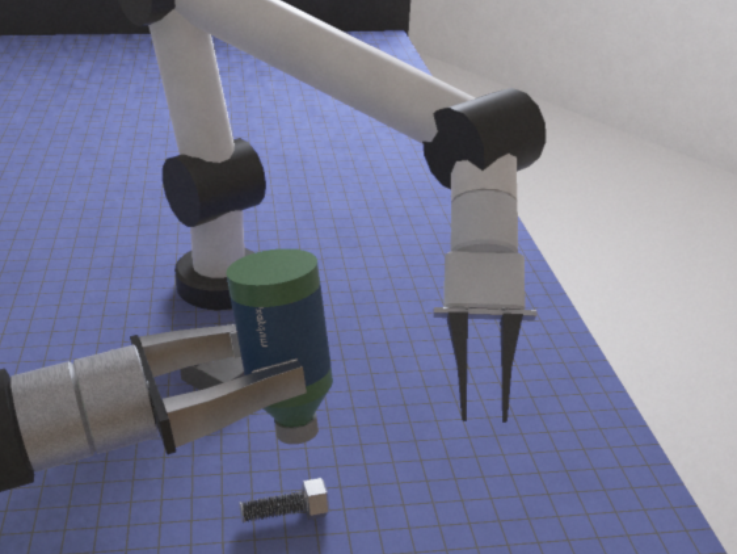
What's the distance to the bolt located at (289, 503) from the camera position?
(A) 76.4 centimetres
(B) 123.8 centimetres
A
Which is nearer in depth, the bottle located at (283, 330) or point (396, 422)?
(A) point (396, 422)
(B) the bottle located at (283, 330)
B
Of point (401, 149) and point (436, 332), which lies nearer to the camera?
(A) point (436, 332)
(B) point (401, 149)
A
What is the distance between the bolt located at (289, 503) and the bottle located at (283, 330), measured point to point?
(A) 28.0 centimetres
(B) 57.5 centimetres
A
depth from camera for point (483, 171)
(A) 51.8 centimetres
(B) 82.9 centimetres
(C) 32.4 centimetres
B
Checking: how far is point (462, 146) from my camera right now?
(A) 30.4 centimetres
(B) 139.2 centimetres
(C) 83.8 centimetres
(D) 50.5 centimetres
C
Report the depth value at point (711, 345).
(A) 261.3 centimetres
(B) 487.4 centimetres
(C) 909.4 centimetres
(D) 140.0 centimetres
A
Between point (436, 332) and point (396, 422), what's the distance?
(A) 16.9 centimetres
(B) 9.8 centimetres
A
